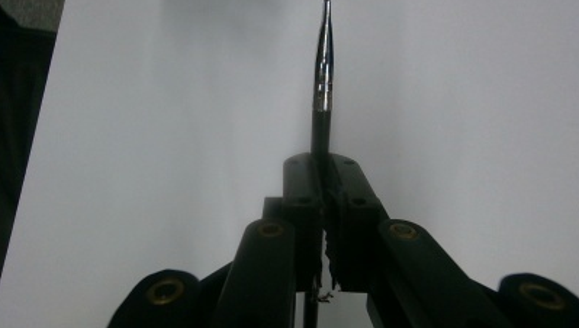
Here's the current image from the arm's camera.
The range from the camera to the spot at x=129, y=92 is 18.2 cm.
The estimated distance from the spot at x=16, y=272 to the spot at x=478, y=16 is 33.3 cm.
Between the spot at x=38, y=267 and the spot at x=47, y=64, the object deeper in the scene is the spot at x=47, y=64.
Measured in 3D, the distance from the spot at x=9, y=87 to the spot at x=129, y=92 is 12.2 cm.
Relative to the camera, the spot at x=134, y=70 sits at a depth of 18.4 cm.
